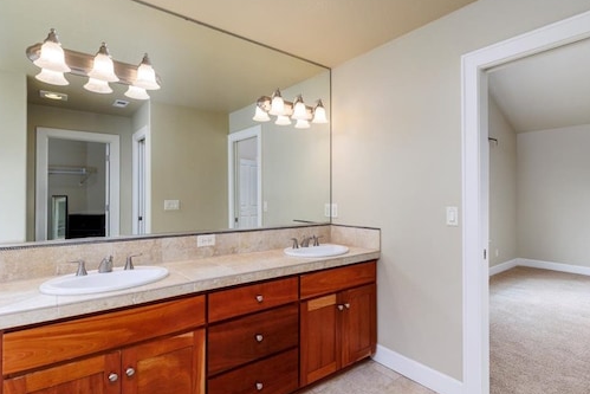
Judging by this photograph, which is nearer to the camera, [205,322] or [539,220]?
[205,322]

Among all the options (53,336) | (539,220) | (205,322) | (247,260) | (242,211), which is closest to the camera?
(53,336)

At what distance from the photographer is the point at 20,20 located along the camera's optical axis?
1791mm

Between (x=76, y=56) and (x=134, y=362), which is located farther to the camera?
(x=76, y=56)

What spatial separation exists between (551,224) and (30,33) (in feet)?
22.4

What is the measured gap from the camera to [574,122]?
4728mm

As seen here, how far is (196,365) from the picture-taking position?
1.65m

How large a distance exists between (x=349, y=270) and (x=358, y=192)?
69 centimetres

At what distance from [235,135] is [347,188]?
1.02m

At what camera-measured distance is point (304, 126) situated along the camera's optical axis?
2.83m

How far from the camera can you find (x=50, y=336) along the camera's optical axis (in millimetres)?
1342

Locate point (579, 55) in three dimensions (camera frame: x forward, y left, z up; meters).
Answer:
(3.37, -3.33, 1.66)

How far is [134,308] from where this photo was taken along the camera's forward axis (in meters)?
1.50

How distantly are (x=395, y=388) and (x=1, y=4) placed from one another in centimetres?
314

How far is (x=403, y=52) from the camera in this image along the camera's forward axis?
2.25 meters

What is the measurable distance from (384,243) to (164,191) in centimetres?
162

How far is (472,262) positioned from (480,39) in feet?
4.44

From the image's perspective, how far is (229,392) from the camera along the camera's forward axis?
1.75 meters

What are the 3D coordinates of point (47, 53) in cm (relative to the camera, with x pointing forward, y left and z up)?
(177, 126, 74)

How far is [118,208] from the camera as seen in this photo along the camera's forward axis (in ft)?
6.70

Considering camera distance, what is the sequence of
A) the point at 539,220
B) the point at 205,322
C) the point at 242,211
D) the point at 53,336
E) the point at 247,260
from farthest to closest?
1. the point at 539,220
2. the point at 242,211
3. the point at 247,260
4. the point at 205,322
5. the point at 53,336

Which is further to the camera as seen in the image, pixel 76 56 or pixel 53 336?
pixel 76 56

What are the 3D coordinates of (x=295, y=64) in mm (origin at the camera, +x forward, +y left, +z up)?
(2691, -15, 1118)
